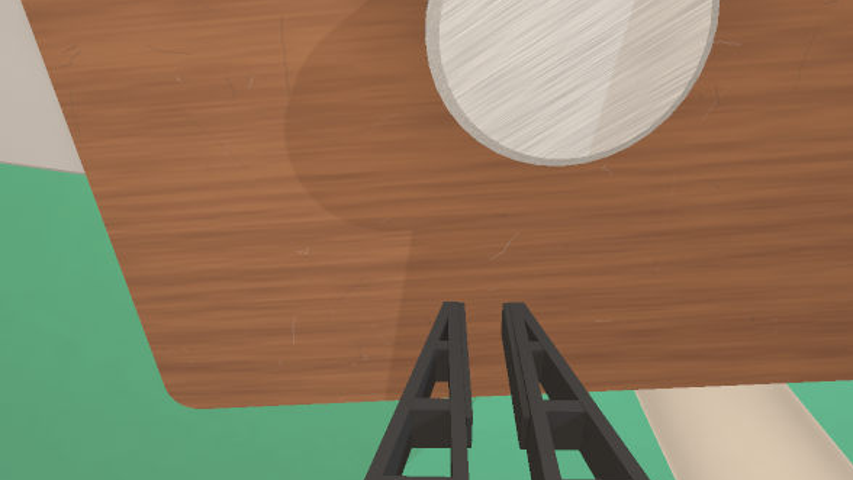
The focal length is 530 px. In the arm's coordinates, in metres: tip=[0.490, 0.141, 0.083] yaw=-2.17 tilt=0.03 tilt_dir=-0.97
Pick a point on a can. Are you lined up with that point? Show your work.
Can: pixel (572, 13)
Spot straight below the gripper: (460, 158)
Offset right in the picture ≈ 0.029 m
Offset up in the picture ≈ 0.057 m
Picture right, in the arm's axes = (cos(yaw), sin(yaw)) = (cos(-2.17), sin(-2.17)) = (-0.564, -0.826)
Picture up, in the arm's axes = (-sin(yaw), cos(yaw)) = (0.826, -0.564)
Move = offset right · picture right + offset up · picture up = 0.029 · (-0.564, -0.826) + 0.057 · (0.826, -0.564) = (0.031, -0.056) m
Goal = tip + move = (0.490, 0.141) + (0.031, -0.056) = (0.521, 0.085) m
Length of the move = √(0.031² + (-0.056)²) = 0.064 m
Lined up (within 0.02 m)? 0.064 ≥ 0.02, so no
